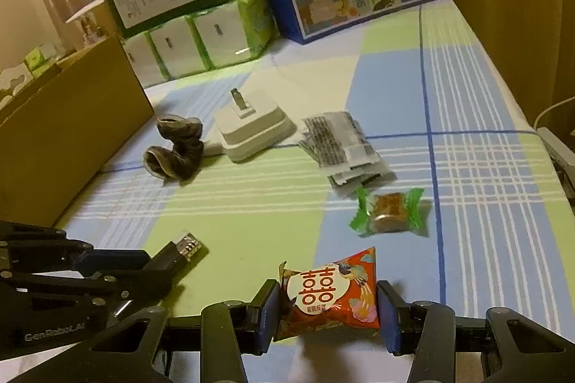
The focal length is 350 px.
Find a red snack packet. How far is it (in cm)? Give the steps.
Location: (327, 297)
Edges: (287, 298), (374, 287)
Apparent size = sqrt((374 - 287)**2 + (298 - 287)**2) = 88 px
Physical size ~ 3.4 cm
Depth = focal length * physical size / apparent size = 350 * 3.4 / 88 = 13.5 cm
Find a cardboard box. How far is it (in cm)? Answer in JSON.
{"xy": [46, 143], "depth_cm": 29.0}
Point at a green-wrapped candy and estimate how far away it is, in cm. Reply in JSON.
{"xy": [388, 211], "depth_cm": 20.4}
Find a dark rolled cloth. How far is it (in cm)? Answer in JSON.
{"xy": [174, 157], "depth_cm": 29.0}
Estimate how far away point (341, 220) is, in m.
0.229
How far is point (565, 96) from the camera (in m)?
0.659
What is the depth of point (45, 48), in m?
1.055
